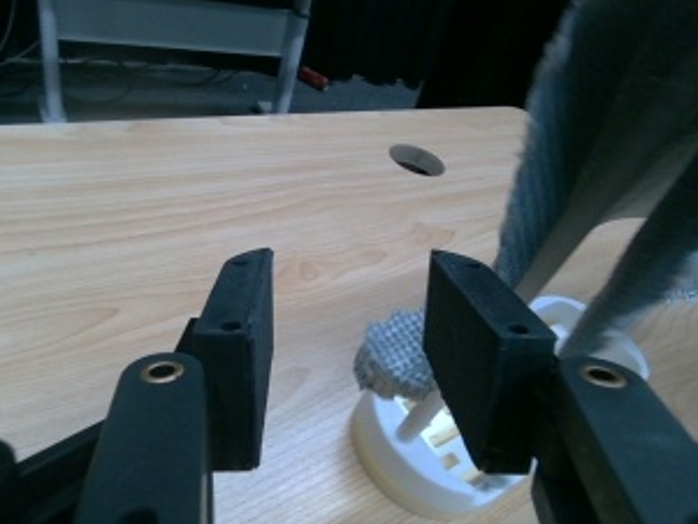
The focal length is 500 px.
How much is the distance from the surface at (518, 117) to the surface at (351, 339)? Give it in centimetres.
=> about 44.9 centimetres
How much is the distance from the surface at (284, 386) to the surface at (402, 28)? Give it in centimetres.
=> about 238.7 centimetres
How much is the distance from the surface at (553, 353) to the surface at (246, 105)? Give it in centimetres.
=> about 190.3 centimetres
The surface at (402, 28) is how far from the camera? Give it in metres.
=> about 2.314 metres
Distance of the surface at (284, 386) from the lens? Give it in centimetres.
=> about 22.0 centimetres
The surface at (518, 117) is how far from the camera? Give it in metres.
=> about 0.602 metres
